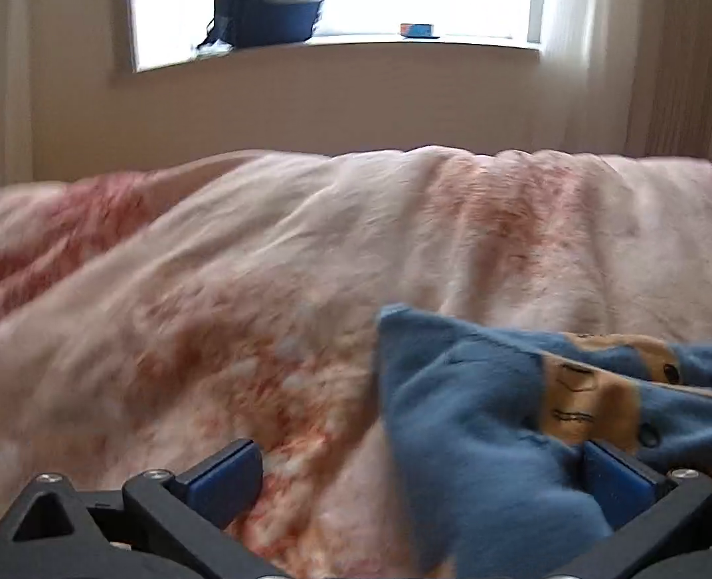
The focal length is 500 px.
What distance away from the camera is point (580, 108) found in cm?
139.9

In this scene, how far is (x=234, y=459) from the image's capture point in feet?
0.39

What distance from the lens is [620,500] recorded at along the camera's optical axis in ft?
0.30

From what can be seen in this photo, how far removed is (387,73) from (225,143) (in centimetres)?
56.0

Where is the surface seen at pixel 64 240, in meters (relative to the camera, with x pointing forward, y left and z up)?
(0.249, 0.169, 0.030)

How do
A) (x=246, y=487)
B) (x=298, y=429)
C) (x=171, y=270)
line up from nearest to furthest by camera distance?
1. (x=246, y=487)
2. (x=298, y=429)
3. (x=171, y=270)

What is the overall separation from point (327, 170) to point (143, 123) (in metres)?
1.40

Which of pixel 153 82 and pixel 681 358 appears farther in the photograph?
pixel 153 82

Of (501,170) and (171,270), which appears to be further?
(501,170)

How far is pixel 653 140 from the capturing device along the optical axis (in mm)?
1387

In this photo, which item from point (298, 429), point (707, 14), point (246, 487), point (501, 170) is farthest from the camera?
point (707, 14)

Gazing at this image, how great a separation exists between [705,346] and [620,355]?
51 millimetres

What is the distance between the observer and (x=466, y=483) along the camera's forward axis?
106 millimetres

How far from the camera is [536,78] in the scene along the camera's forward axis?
1.47m

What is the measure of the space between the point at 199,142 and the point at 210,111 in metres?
0.11

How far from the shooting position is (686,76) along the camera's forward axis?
126.7cm

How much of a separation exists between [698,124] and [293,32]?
142.0 centimetres

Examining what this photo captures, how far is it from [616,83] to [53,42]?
181.4 cm

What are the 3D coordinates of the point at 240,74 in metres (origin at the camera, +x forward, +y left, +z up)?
(1.425, 0.377, 0.674)

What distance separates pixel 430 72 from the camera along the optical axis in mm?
1466

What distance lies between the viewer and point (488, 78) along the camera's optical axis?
57.85 inches

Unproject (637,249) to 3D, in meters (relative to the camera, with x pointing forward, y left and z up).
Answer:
(0.248, -0.158, 0.025)
